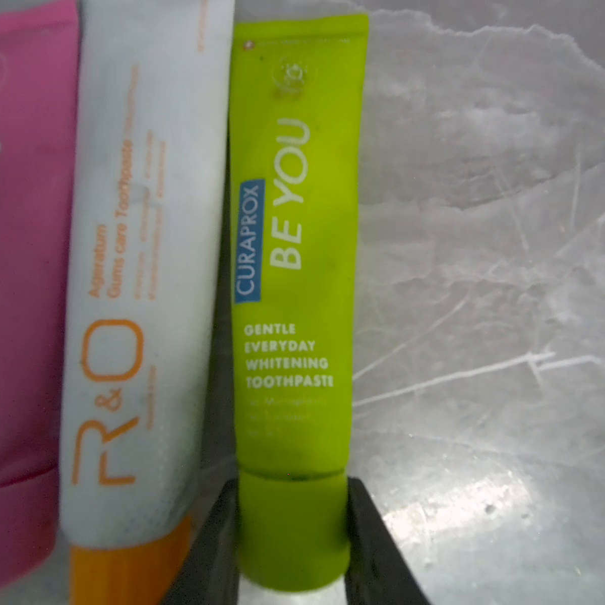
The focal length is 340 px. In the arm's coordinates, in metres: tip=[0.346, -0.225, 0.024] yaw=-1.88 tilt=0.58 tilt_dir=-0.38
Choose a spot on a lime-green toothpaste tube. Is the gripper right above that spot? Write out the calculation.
Lime-green toothpaste tube: pixel (293, 261)
Going straight down, the gripper lands at: (302, 494)
Gap right in the picture: about -0.002 m
Gap up in the picture: about 0.059 m
Picture right, in the arm's axes = (cos(yaw), sin(yaw)) = (cos(-1.88), sin(-1.88)) = (-0.304, -0.953)
Picture up, in the arm's axes = (-sin(yaw), cos(yaw)) = (0.953, -0.304)
Move = gap right * picture right + gap up * picture up = -0.002 * (-0.304, -0.953) + 0.059 * (0.953, -0.304) = (0.057, -0.016) m
Goal = tip + move = (0.346, -0.225) + (0.057, -0.016) = (0.403, -0.241) m
Length of the move = sqrt(0.057^2 + (-0.016)^2) = 0.059 m
Lined up (within 0.02 m)? 0.059 >= 0.02, so no
